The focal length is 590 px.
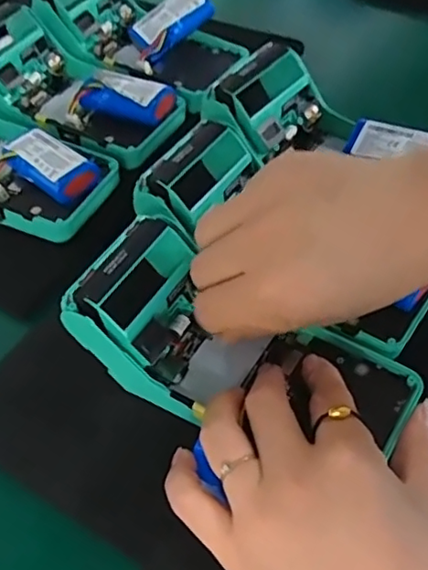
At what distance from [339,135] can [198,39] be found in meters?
0.166

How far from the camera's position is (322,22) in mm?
681

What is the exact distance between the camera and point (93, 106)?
0.459 m

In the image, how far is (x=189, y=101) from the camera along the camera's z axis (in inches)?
18.42

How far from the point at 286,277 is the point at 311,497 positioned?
0.088 meters

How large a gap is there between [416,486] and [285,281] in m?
0.102

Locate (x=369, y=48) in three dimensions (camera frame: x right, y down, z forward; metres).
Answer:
(0.165, -0.247, 0.660)

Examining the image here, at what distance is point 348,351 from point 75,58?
344 mm

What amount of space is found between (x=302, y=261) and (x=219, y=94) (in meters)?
0.175

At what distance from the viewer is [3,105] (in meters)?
0.460

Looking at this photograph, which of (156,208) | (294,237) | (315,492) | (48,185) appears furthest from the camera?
(48,185)

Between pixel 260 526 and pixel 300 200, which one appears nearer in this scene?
pixel 260 526

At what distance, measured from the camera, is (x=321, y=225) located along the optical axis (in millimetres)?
240

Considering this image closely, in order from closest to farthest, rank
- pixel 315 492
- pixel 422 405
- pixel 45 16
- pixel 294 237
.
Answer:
1. pixel 315 492
2. pixel 294 237
3. pixel 422 405
4. pixel 45 16

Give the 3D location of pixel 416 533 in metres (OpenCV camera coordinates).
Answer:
(0.077, 0.095, 0.212)

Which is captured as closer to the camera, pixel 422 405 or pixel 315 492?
pixel 315 492

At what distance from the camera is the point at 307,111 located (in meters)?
0.412

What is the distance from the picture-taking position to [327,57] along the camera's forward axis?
0.710m

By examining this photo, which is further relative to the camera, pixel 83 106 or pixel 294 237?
pixel 83 106

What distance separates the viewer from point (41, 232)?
1.303 feet

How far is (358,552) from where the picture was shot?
0.664ft

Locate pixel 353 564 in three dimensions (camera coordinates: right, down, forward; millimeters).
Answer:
(51, 101, 201)

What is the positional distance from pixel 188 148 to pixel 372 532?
225mm
